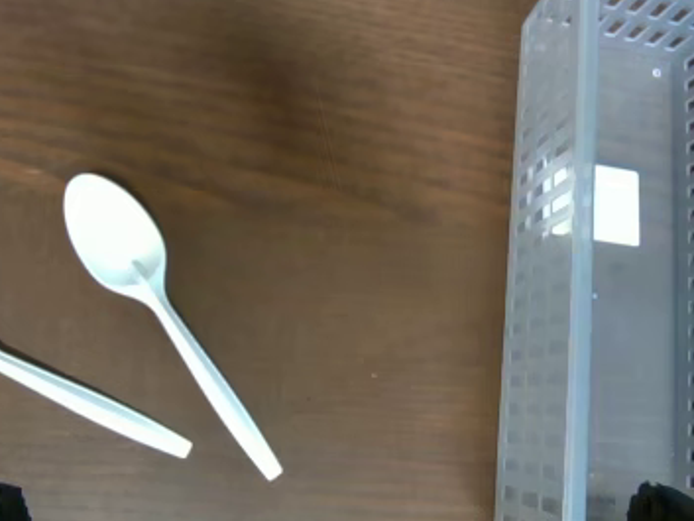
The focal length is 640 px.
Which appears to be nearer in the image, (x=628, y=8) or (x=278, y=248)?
(x=278, y=248)

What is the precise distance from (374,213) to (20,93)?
18.8 centimetres

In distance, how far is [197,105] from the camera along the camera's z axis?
33.3 cm

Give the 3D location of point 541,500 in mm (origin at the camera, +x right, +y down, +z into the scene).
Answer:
(83, 103, 270)

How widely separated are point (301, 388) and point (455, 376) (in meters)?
0.081

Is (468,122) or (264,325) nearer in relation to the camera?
(264,325)

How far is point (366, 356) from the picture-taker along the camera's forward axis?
324mm

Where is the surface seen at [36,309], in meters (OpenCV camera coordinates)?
(-0.146, 0.023, 0.292)

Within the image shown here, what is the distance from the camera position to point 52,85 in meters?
0.317

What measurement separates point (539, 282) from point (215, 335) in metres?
0.158

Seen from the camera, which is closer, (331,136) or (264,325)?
(264,325)

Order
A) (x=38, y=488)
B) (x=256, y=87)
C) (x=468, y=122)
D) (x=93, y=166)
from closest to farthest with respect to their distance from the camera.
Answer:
(x=38, y=488)
(x=93, y=166)
(x=256, y=87)
(x=468, y=122)

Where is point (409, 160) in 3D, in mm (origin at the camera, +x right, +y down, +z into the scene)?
(34, -54, 354)

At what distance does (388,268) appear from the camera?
337 millimetres

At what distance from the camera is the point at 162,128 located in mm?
326

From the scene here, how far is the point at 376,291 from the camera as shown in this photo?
1.093ft

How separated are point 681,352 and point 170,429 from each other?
27.9 cm

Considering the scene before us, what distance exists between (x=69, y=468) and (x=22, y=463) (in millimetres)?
21

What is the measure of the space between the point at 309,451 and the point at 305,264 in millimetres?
93

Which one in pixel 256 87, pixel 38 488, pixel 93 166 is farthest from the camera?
pixel 256 87

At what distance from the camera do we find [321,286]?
12.86 inches

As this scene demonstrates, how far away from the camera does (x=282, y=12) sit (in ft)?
1.168

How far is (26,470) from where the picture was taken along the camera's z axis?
0.905ft
